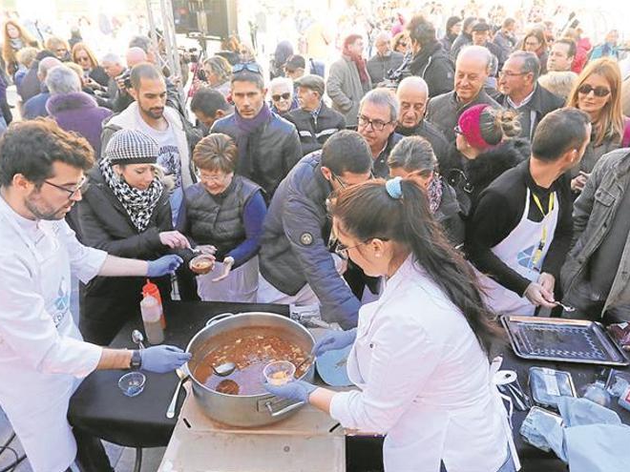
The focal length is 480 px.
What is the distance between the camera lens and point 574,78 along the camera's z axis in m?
4.13

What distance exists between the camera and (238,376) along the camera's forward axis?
194 centimetres

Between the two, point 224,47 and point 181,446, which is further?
point 224,47

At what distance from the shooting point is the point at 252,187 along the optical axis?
283 cm

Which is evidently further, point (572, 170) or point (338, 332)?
point (572, 170)

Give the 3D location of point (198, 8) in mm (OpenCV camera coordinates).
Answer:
(-3088, -6025, 12611)

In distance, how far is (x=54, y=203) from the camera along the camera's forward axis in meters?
1.82

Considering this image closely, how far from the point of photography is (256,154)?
3621 mm

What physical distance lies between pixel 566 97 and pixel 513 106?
20.5 inches

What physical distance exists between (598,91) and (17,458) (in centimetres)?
430

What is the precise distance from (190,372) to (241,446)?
0.38 metres

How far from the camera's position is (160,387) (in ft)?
6.56

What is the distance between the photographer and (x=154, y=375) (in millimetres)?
2060

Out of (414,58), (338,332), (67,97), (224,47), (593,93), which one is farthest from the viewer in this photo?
(224,47)

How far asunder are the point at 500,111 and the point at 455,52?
4.37m

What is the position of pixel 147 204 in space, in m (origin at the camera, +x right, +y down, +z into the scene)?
(-0.93, -0.17, 2.65)

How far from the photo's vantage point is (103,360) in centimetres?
190

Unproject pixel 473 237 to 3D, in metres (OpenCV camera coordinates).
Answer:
(0.86, 0.01, 2.58)

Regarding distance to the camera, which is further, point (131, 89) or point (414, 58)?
point (414, 58)

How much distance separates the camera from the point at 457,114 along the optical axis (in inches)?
153

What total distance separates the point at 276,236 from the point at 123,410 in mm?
1203

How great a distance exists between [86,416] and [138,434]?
219 mm

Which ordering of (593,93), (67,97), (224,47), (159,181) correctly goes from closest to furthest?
(159,181) < (593,93) < (67,97) < (224,47)
